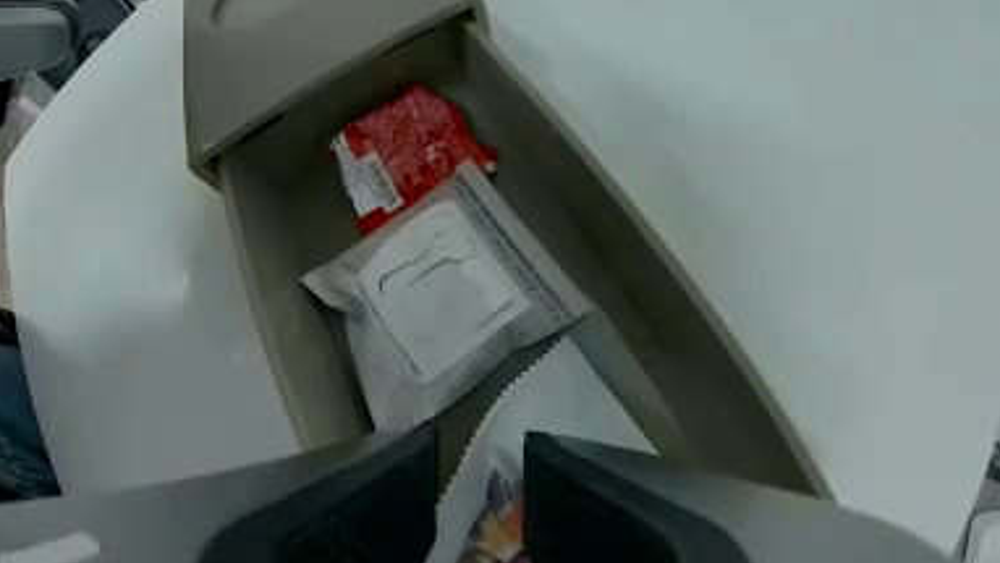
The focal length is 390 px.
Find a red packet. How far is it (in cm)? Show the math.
Pixel: (407, 145)
Endpoints: (344, 182), (464, 123)
Span in the image = √((464 − 344)² + (182 − 123)²) = 134 px
True span ≈ 5.5 cm
Distance = focal length × true span ÷ span in the image = 390 × 5.5 ÷ 134 = 16.0 cm
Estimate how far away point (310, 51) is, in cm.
12.7
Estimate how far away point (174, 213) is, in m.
0.199
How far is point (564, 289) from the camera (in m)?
0.132
